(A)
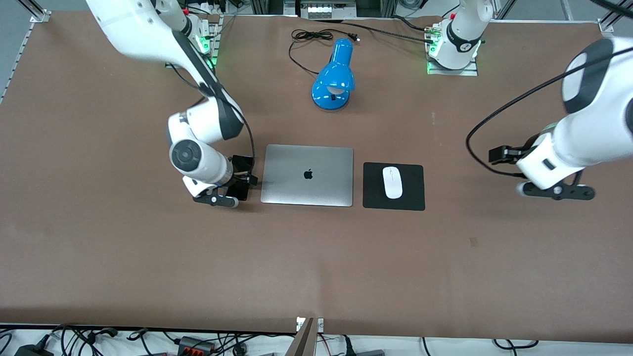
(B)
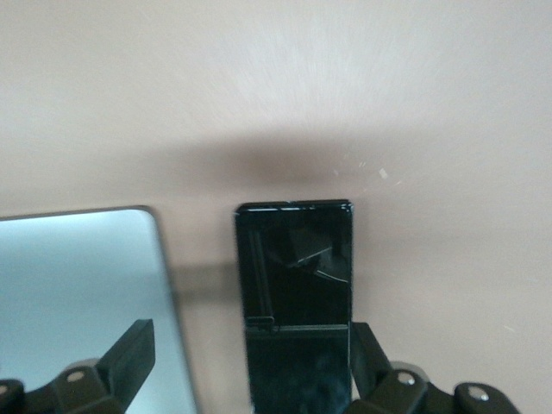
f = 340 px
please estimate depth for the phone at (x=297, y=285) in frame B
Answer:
0.197 m
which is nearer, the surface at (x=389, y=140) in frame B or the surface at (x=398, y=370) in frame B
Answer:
the surface at (x=398, y=370) in frame B
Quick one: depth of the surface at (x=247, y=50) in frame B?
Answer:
0.180 m
